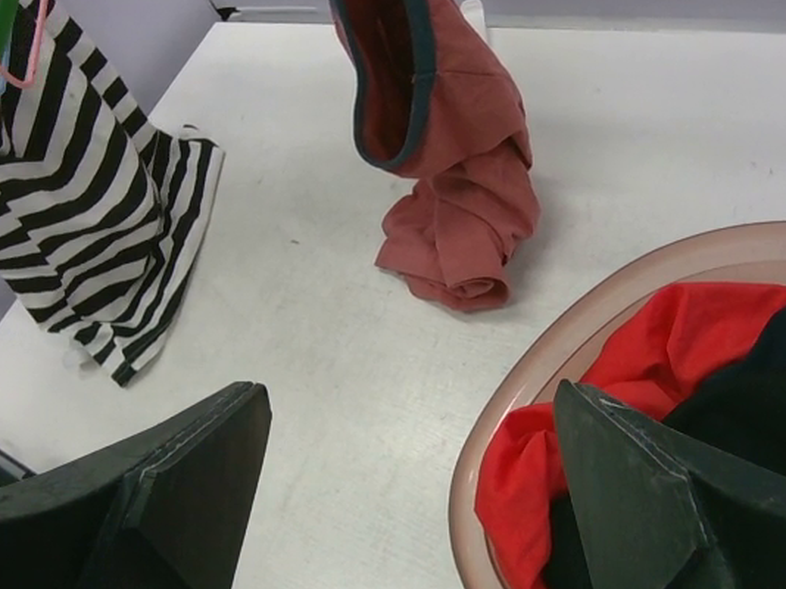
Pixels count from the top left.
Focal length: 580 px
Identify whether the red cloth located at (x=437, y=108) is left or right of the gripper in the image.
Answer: right
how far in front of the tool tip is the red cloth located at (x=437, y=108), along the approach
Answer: 12.1 in
